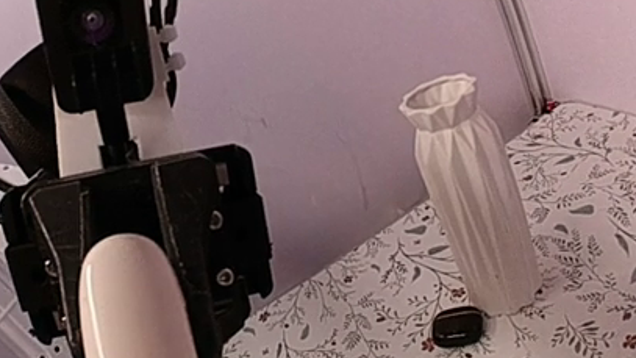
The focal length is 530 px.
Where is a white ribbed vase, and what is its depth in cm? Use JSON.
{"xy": [463, 160], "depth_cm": 43.2}
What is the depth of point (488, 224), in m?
0.456
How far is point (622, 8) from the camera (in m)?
0.602
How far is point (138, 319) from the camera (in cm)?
9.7
